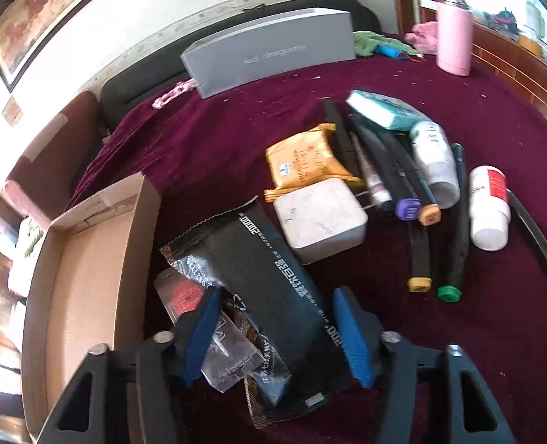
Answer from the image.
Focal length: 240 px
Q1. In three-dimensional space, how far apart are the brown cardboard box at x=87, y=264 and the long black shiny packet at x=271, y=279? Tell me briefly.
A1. Best guess: 226 millimeters.

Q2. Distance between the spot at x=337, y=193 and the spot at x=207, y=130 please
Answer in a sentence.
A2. It comes to 214 millimeters.

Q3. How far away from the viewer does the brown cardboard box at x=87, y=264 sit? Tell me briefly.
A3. Roughly 200 millimeters from the viewpoint.

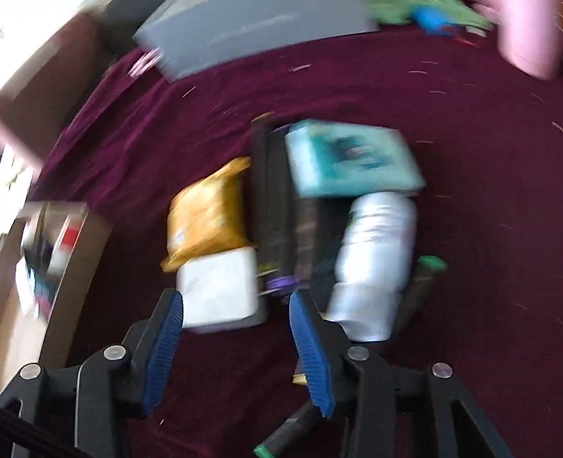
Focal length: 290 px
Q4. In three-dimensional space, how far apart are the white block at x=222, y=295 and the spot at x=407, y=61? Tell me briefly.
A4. Best guess: 295 millimeters.

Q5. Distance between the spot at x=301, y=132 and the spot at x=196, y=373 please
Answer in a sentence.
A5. It comes to 184 millimeters.

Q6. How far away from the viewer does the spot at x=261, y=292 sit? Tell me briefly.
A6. Roughly 176 millimeters from the viewpoint.

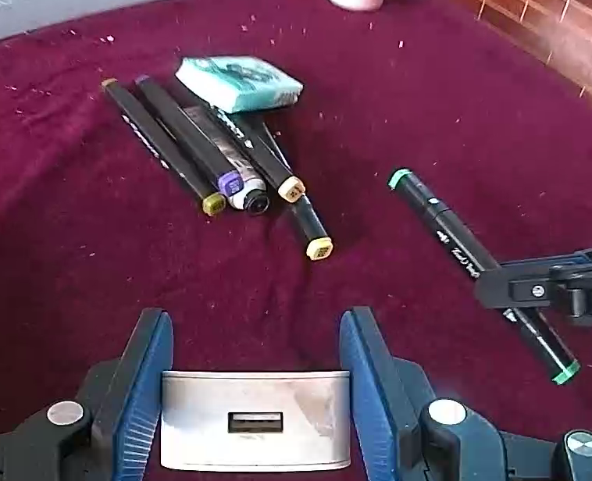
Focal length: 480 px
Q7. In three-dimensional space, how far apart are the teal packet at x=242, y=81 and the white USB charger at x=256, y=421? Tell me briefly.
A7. Best guess: 253 millimeters.

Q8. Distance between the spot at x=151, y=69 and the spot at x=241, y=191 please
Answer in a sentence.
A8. It comes to 168 millimeters.

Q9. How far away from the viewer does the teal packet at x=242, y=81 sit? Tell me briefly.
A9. Roughly 304 millimeters from the viewpoint.

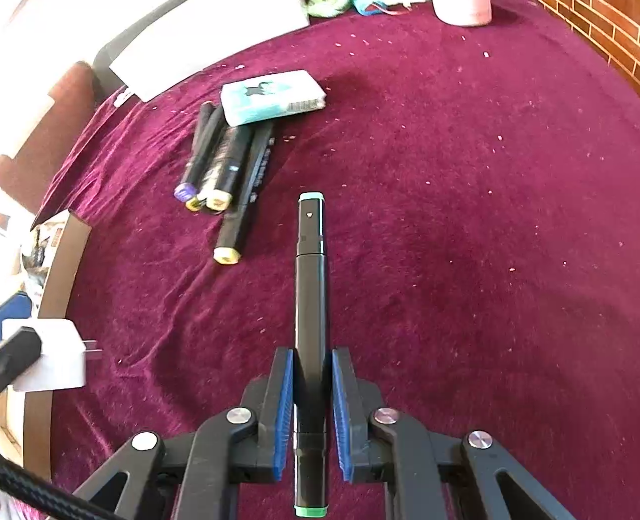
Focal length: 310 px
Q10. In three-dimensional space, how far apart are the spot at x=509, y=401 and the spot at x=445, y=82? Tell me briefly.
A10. Best guess: 227 millimeters.

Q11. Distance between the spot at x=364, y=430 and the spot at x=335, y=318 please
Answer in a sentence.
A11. It comes to 83 millimeters.

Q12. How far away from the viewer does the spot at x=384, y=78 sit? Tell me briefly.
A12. Roughly 225 millimeters from the viewpoint.

